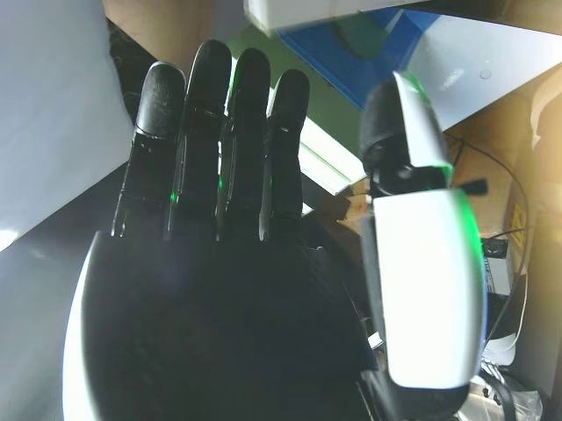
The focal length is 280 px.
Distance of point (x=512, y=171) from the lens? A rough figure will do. Approx. 636 mm
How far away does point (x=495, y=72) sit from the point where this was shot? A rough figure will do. Approx. 342 mm
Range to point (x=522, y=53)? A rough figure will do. Approx. 313 mm
